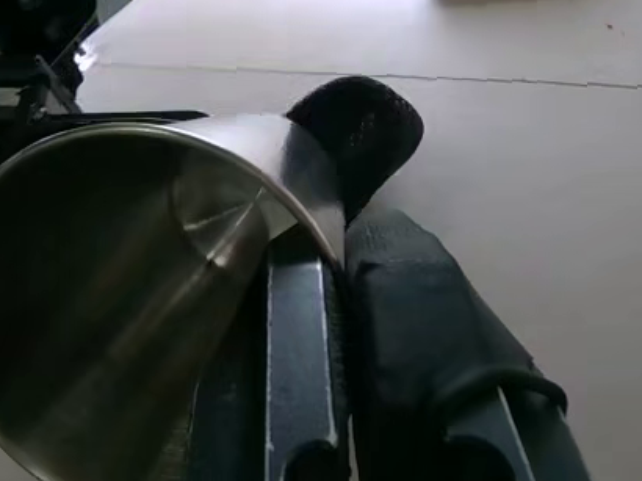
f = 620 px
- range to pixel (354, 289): 0.068 metres
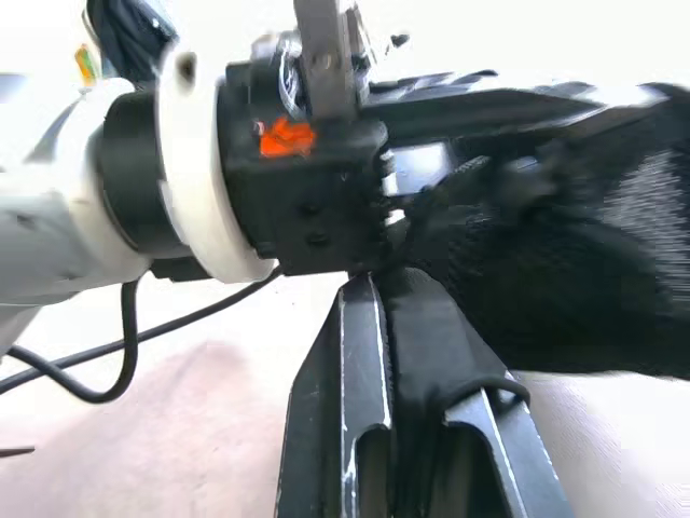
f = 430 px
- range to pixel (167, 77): 0.092 metres
